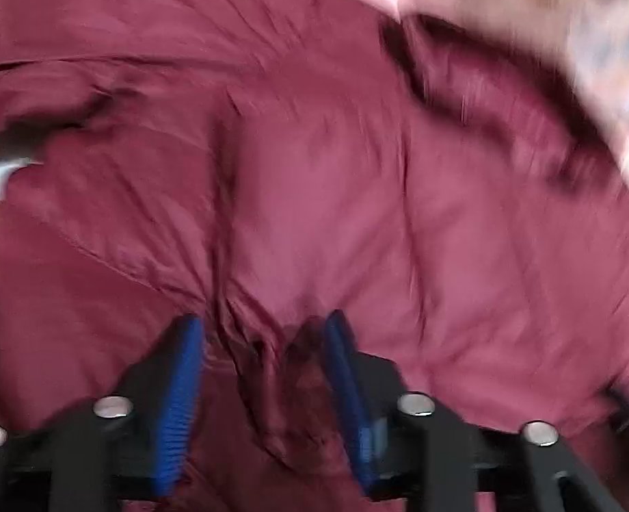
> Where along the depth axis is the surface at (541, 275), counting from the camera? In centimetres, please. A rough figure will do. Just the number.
20
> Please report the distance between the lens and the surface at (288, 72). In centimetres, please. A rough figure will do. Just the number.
21
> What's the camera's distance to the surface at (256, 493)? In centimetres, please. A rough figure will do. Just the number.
10
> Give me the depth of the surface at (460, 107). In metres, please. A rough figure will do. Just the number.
0.26
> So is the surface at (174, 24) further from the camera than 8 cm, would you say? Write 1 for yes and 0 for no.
1
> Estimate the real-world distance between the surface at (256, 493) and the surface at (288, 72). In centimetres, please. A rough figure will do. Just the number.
19
